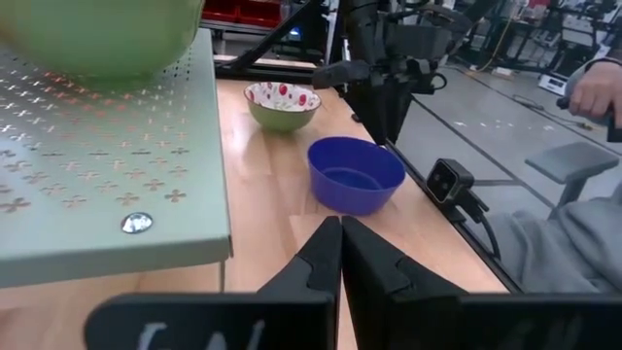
Need the closer of the point at <454, 148> and the point at <106, 253> to the camera. Answer in a sentence.
=> Between the point at <454, 148> and the point at <106, 253>, the one that comes first in depth is the point at <106, 253>.
What's the distance from my viewpoint to the point at <145, 226> in centimeters? Answer in a sentence.
=> The camera is separated from the point at <145, 226> by 10.1 centimeters.
Order the point at <558, 127> and the point at <39, 329> by distance to the camera: which is closest? Answer in a sentence.
=> Comparing the point at <558, 127> and the point at <39, 329>, the smaller distance from the camera belongs to the point at <39, 329>.
Distance from camera: which is greater, the point at <560, 128> or the point at <151, 225>? Answer in a sentence.
=> For the point at <560, 128> versus the point at <151, 225>, the deeper object is the point at <560, 128>.
